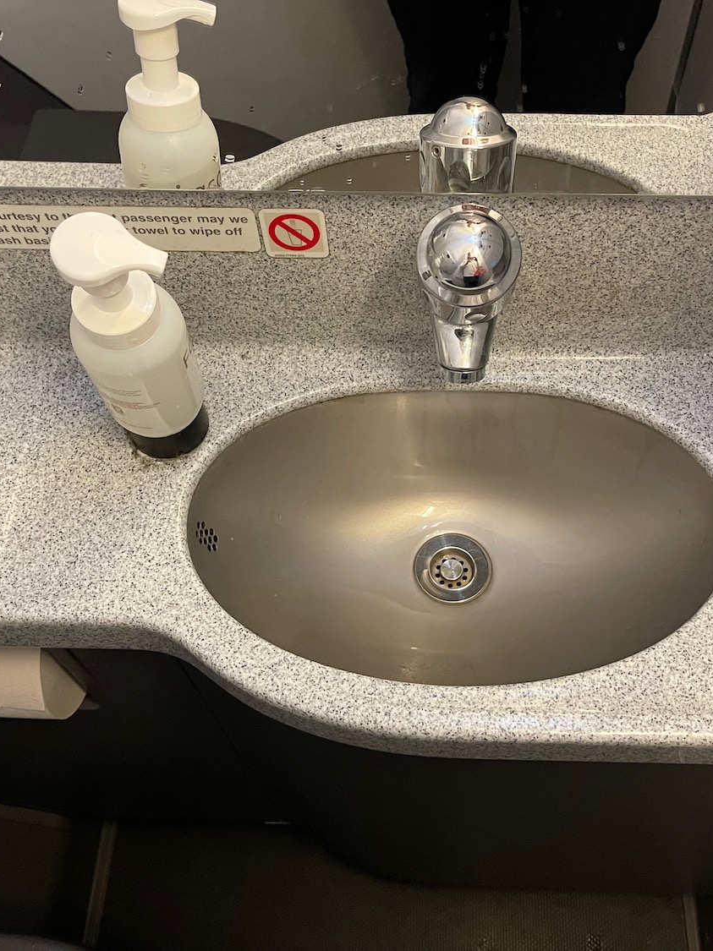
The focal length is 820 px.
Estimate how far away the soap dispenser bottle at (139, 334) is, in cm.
56.1
